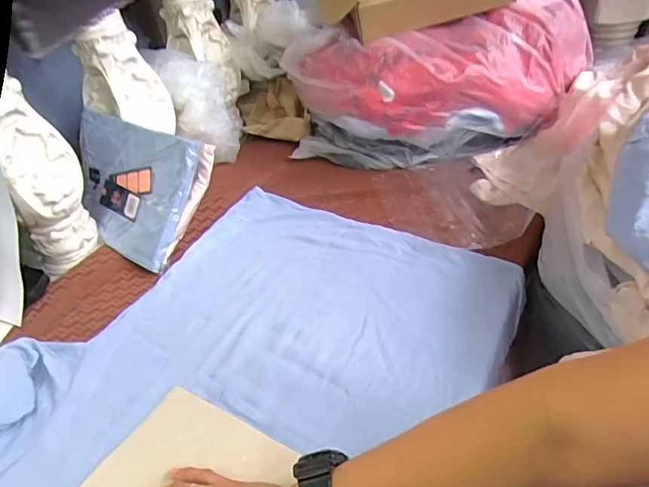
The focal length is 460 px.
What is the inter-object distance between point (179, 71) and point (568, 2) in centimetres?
75.3

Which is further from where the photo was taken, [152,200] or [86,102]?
[86,102]

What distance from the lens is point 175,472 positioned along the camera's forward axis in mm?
462

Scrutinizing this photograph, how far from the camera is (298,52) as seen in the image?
0.83m

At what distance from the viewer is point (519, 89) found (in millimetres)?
786

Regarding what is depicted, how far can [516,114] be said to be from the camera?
80.9cm

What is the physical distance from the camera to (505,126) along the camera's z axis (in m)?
0.82

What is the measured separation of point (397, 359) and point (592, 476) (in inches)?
10.50

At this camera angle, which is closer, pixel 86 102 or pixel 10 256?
pixel 10 256

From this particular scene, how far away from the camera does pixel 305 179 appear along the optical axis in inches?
33.61

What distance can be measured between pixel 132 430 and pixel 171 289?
8.83 inches

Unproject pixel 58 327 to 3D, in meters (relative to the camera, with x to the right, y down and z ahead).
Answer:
(-0.372, 0.118, 0.648)

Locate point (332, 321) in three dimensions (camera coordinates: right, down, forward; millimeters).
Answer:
(11, 103, 609)

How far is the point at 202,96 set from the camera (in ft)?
2.79

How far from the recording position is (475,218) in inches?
28.33

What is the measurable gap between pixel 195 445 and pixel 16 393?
0.24m

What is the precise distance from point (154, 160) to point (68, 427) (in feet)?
1.30

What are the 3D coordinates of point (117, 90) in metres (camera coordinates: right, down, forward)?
(-0.341, -0.252, 0.763)

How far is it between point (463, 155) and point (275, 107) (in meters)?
0.41

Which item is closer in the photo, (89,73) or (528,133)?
(89,73)

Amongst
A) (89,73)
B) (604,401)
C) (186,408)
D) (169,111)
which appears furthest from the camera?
(169,111)

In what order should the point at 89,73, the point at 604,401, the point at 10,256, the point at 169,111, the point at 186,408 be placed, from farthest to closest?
1. the point at 169,111
2. the point at 89,73
3. the point at 10,256
4. the point at 186,408
5. the point at 604,401

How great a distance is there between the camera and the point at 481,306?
59.7 centimetres
